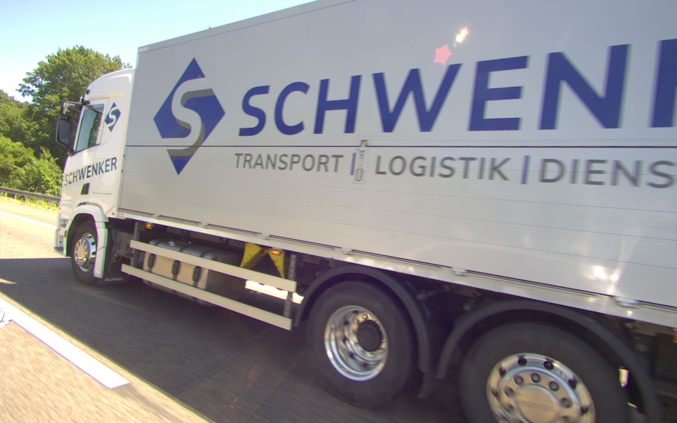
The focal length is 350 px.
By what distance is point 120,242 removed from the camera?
16.2 feet

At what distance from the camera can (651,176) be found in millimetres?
2024

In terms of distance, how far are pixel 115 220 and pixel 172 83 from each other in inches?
79.5

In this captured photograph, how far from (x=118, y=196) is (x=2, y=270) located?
2887 mm

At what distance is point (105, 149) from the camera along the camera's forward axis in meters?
5.62

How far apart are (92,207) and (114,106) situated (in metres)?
1.58

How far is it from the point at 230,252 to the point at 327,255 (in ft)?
5.97

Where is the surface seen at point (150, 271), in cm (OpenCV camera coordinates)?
(-249, 64, 458)

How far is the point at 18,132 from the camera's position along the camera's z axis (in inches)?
2902

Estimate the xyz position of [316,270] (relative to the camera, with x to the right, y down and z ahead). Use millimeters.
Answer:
(-239, 481, 3540)

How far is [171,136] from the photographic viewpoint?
439cm

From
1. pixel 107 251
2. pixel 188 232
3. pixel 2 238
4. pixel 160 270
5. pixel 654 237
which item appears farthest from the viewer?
pixel 2 238

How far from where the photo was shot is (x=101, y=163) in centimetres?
545

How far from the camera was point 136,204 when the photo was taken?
4.76 m

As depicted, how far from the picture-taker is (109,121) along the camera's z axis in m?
5.54

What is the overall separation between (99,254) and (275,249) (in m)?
3.52

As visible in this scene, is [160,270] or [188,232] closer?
[188,232]

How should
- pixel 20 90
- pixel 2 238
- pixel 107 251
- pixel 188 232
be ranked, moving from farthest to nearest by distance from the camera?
1. pixel 20 90
2. pixel 2 238
3. pixel 107 251
4. pixel 188 232

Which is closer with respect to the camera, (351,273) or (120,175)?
(351,273)

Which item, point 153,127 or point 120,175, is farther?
point 120,175

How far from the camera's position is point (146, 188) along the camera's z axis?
465 centimetres

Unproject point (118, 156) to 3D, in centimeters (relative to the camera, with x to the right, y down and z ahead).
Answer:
(-327, -92, 513)

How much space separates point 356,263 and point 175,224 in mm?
2585
